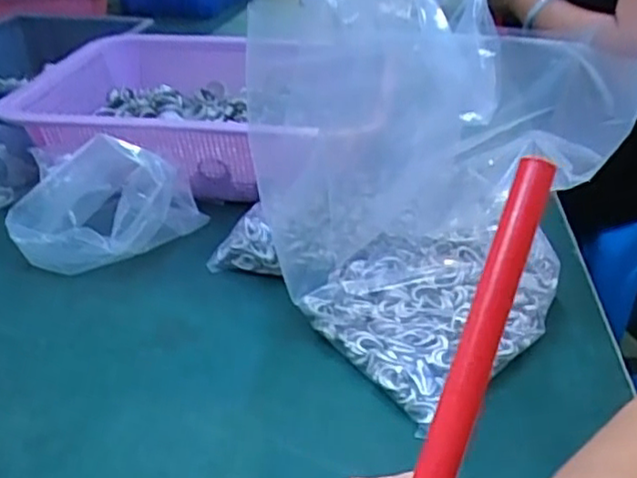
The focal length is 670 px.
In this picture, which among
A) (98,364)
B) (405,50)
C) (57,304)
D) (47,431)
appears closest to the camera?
(405,50)

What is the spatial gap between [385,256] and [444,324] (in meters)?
0.08

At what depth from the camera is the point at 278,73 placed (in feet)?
2.15

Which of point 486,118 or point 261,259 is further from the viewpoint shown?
point 261,259

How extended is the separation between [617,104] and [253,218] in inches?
9.96

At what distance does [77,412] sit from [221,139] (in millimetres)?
219

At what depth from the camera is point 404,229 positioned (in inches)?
18.18

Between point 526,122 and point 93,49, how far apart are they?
0.48 metres

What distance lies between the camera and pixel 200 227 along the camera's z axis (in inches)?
20.28

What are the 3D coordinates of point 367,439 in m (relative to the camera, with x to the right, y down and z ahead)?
(0.026, 0.104, 0.349)

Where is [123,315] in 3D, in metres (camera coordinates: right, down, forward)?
(-0.127, 0.050, 0.441)

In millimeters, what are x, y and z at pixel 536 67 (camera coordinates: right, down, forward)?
(107, -84, 327)

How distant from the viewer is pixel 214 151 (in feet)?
1.70

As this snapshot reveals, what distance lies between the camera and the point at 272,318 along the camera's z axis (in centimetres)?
43.5

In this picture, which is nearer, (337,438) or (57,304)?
(337,438)

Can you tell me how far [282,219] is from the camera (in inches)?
18.40

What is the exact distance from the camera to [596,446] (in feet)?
0.88

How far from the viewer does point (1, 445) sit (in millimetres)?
350

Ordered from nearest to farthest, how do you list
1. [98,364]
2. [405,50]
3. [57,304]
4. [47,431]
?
[405,50] < [47,431] < [98,364] < [57,304]

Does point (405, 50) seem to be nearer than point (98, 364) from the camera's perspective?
Yes

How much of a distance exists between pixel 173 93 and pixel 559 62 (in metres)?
0.43

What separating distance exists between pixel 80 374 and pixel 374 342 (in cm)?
17.3

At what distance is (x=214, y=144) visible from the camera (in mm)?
506
